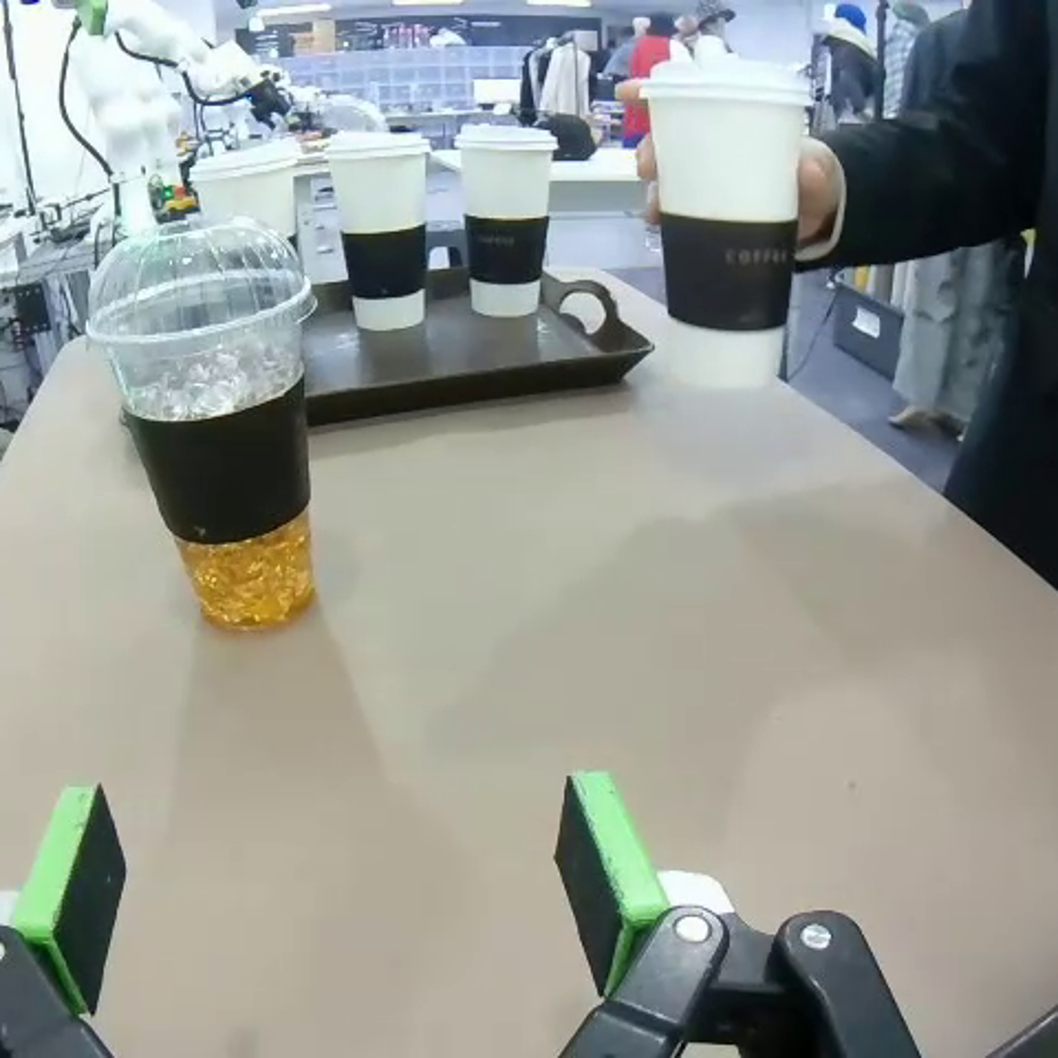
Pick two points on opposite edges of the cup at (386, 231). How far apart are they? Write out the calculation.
Actual size ≈ 6.9 cm
Edge pixels: (342, 231), (424, 231)
Apparent size = 424 - 342 = 82 px
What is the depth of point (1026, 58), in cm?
35.0
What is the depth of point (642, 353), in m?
0.55
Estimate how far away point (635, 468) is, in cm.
46.6
